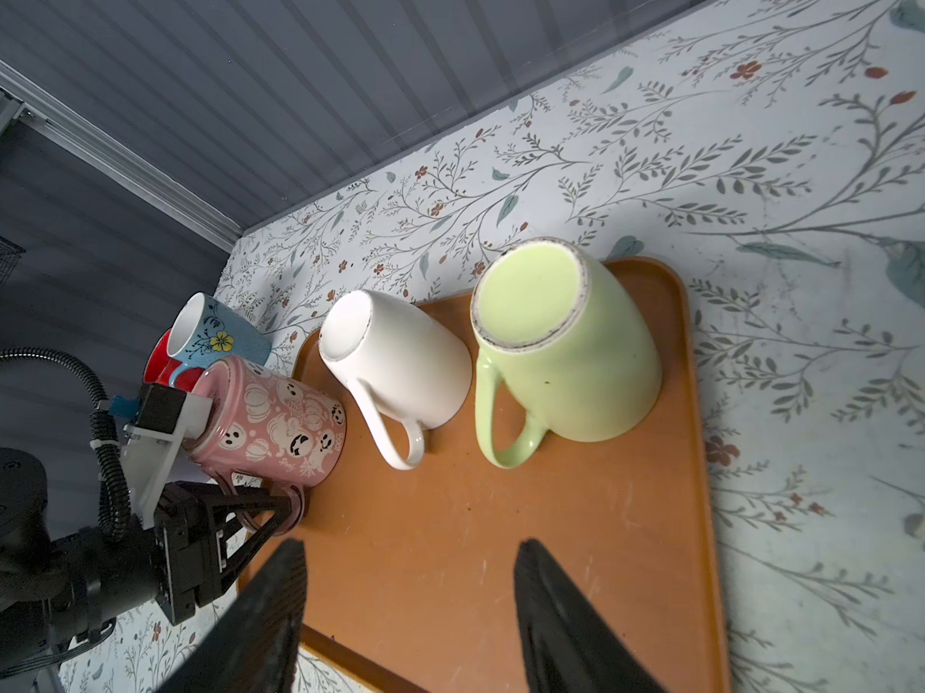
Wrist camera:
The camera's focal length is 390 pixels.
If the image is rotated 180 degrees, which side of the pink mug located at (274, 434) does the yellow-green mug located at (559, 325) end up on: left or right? Left.
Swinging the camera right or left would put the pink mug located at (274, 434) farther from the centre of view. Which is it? Right.
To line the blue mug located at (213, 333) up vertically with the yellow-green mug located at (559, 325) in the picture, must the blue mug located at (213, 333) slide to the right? Yes.
